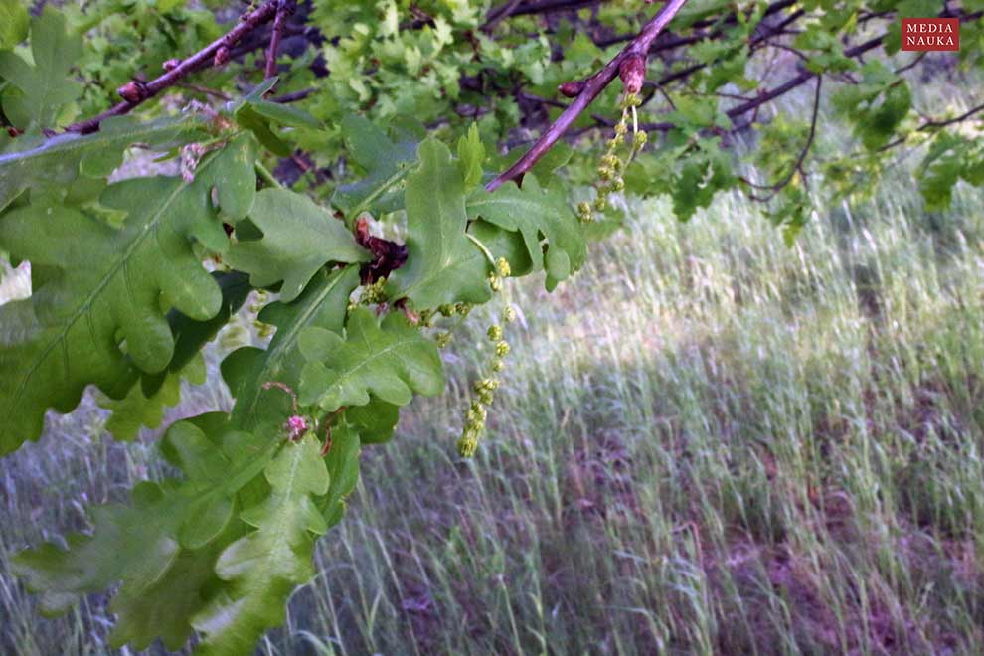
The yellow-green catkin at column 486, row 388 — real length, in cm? 6
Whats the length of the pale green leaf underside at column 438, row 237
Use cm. 5
